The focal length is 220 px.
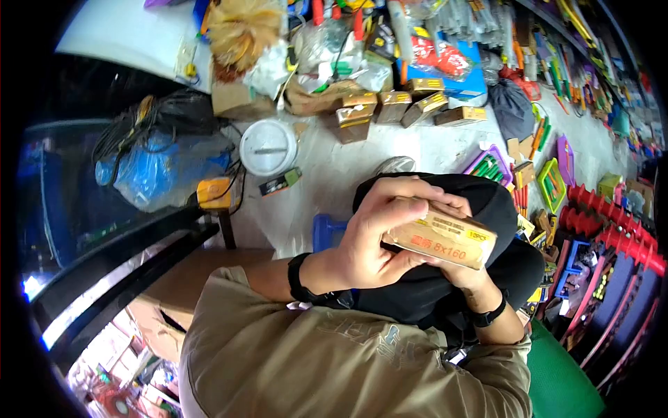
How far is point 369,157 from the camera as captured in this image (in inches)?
30.34

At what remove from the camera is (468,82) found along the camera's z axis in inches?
22.24

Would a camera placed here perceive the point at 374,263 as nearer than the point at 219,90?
Yes

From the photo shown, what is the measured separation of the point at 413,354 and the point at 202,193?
0.829m

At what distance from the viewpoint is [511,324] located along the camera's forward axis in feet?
0.811

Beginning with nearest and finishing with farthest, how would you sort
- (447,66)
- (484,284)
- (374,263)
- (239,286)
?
(374,263), (484,284), (239,286), (447,66)

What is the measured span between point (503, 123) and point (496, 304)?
2.773 feet

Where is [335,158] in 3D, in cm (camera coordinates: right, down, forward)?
(-3.7, -17.4, 76.8)

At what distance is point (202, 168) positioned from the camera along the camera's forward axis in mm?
516

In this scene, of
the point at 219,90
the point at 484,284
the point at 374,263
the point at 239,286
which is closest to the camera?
the point at 374,263

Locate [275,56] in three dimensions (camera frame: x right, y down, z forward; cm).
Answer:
(-19.1, -40.7, 45.6)

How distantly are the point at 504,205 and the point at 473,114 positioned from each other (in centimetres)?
38.0

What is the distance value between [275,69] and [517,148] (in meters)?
1.055

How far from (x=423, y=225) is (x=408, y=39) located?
0.614m

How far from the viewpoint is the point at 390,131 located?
75.5cm

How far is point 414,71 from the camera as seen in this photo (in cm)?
58.0

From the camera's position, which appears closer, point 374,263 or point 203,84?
point 374,263

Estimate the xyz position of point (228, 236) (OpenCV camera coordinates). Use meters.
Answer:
(-0.498, 0.128, 0.814)

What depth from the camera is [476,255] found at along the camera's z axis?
141 millimetres

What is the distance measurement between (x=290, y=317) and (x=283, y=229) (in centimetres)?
61.7

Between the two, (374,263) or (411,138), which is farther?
(411,138)

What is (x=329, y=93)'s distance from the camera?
55.2 cm

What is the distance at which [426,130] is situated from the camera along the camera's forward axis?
2.493ft
